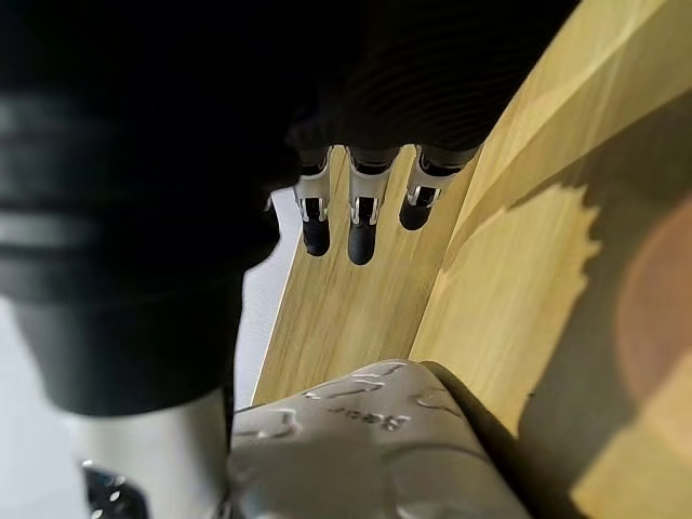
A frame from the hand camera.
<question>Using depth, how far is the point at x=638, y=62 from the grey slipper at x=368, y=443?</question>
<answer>12.9 cm</answer>
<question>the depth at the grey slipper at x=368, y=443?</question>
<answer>8.4 cm</answer>
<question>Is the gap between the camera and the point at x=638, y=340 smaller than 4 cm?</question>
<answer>no</answer>
